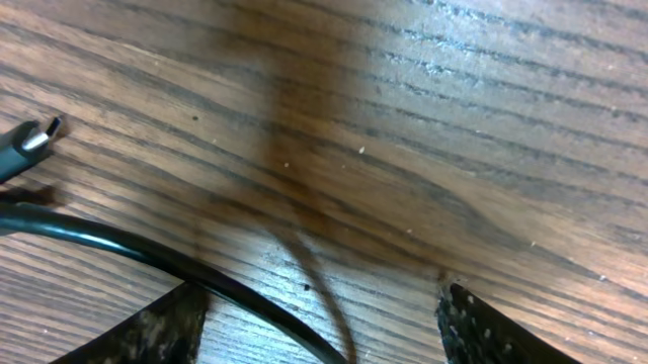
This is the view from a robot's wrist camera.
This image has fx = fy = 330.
Distance of point 463,222 from the lens, in centimetres?
Answer: Depth: 8.9 cm.
In this picture, how far from the camera is point 505,202, in centimetres?
Answer: Maybe 8.7 cm.
Depth of point 330,43 from the viewer, in centimetres?
Answer: About 7.6 cm from the camera.
Quick one: depth of point 559,277, in centimetres?
Answer: Around 9.4 cm.
Guess how far point 382,148 is from the lens. (Unit: centimetres)
Answer: 8.3 cm or so.
How far does the camera sit from point 550,198, in centimetres?
Answer: It's 8.7 cm away.
